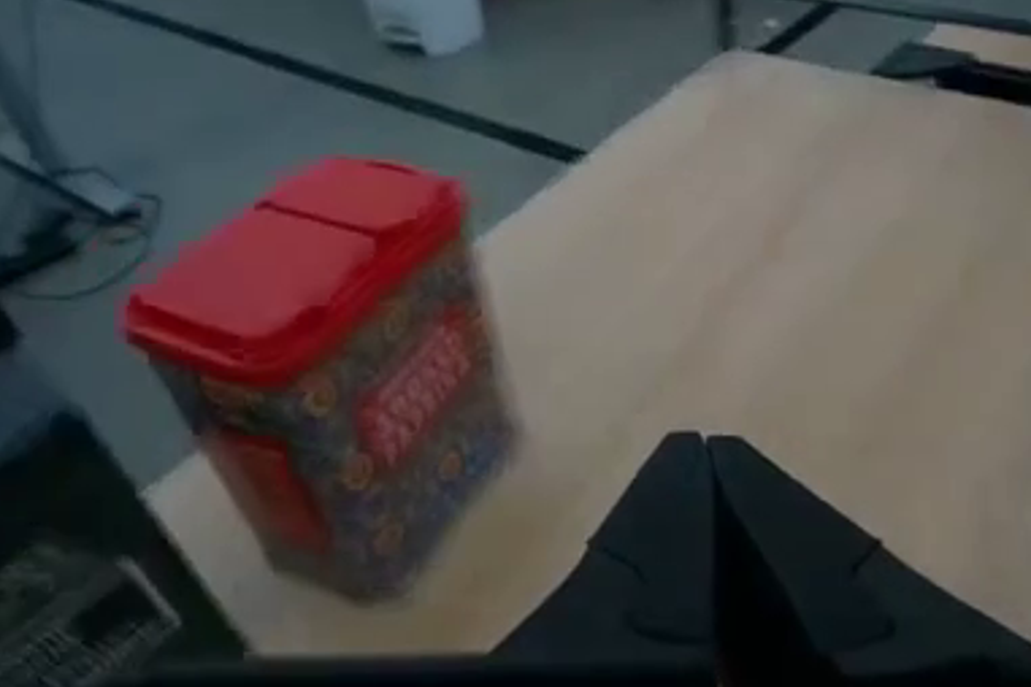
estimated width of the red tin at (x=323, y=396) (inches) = 3
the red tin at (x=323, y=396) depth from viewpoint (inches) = 7
